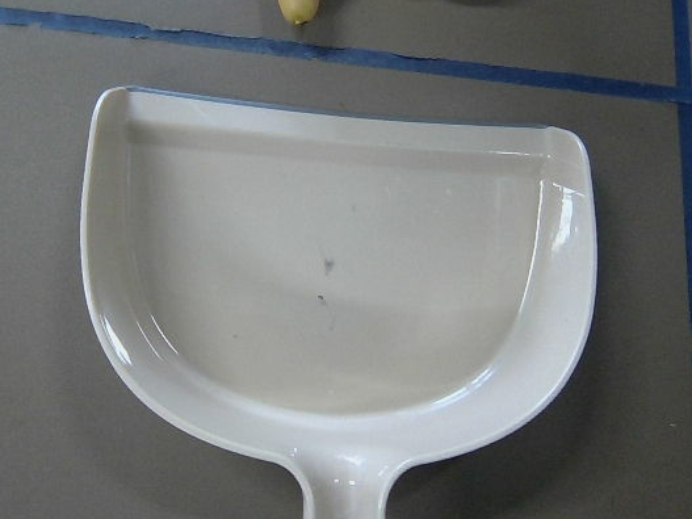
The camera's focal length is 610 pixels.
Operator: How far is the spot at x=372, y=221 from where the picture was taken? In centimetres, please. Digits only.
Robot: 30.4
Operator: Along the viewing direction, how far away is the spot at x=138, y=30? In centimetres, please. Digits only.
Robot: 31.0
Operator: Please tell me the depth of the spot at x=386, y=413 as seen from the camera. In centimetres, please. Digits only.
Robot: 28.5
Operator: Depth to the spot at x=109, y=13, please. In centimetres, please. Digits only.
Robot: 31.0
Operator: The spot at x=38, y=71 — depth? In centimetres, please. Digits only.
Robot: 29.9
Operator: Distance, the spot at x=386, y=413 to the spot at x=109, y=13? In centimetres, please. Digits only.
Robot: 24.3
Operator: Given 20 cm, is the spot at x=521, y=160 nearer the camera than that?
Robot: no
Operator: Tell me the distance between the camera and the spot at x=188, y=122. In centimetres, please. Digits only.
Robot: 30.1
